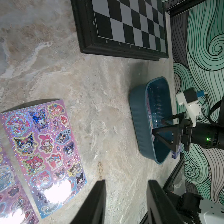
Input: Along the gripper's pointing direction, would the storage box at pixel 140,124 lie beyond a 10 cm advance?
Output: Yep
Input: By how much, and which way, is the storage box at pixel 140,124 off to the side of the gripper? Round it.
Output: Just about 0.04 m to the right.
